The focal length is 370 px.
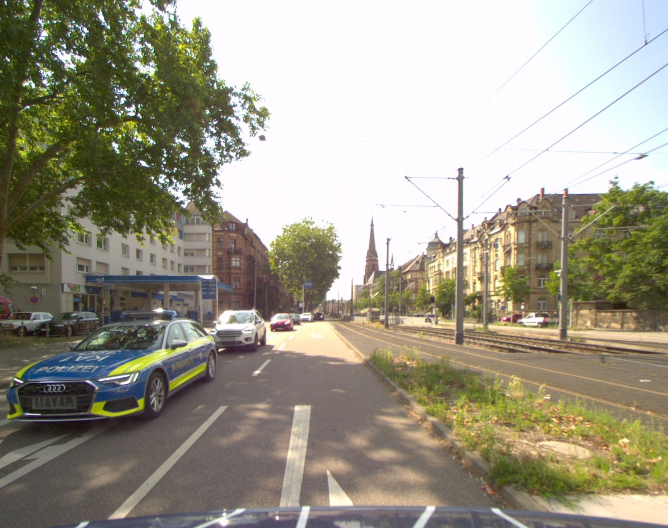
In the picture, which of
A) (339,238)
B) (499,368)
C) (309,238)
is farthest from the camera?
(339,238)

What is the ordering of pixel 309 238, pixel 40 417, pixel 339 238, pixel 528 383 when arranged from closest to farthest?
pixel 40 417
pixel 528 383
pixel 309 238
pixel 339 238

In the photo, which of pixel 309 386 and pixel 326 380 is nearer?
pixel 309 386

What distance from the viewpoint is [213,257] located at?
6434 cm

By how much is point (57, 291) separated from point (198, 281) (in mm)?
12157

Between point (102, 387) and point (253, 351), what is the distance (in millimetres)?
9742

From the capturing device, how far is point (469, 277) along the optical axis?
8195 cm

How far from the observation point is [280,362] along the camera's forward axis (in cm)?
1154

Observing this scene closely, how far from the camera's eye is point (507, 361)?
11.1 metres

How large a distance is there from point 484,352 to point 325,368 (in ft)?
21.2

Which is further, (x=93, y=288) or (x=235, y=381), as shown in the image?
(x=93, y=288)

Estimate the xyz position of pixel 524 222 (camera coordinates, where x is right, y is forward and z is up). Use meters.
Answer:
(29.93, 63.08, 6.09)

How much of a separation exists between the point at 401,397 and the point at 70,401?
506cm

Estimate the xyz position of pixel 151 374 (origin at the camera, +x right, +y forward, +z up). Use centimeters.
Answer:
(-268, 503, -161)

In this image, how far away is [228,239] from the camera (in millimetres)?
65257

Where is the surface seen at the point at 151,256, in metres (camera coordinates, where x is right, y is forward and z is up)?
(-25.25, 49.53, 1.00)

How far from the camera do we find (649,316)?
1245 inches

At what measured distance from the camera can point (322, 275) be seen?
234 ft

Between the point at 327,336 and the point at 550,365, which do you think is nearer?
the point at 550,365

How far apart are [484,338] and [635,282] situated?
1753 centimetres

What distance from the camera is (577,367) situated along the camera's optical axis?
1010 centimetres

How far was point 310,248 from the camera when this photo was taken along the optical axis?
6927 cm

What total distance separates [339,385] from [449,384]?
229 cm
